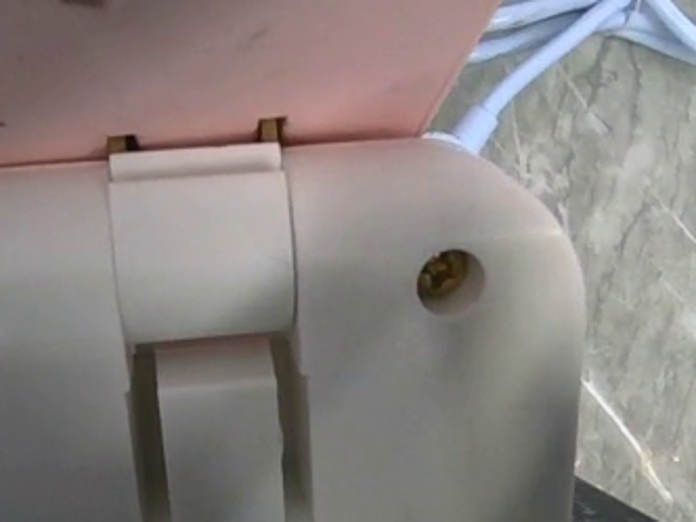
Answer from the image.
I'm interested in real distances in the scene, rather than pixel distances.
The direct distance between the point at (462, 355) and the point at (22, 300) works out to 4 cm.
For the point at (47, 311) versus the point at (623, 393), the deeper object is the point at (623, 393).
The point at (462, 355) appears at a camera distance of 8 cm.
